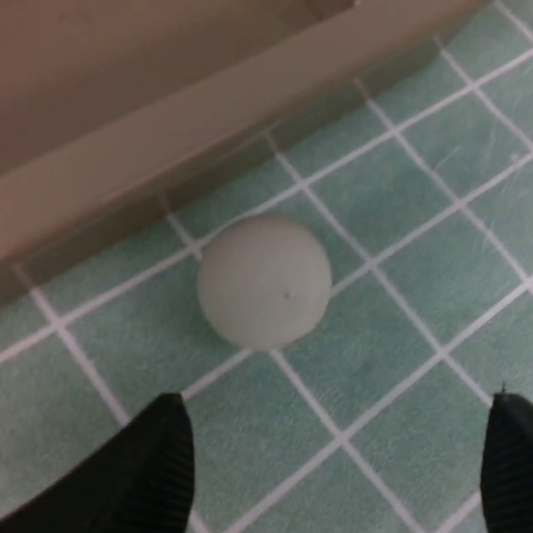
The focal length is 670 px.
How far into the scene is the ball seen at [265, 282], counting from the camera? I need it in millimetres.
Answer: About 180 millimetres.
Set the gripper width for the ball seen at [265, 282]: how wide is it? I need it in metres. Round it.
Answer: It measures about 0.04 metres.
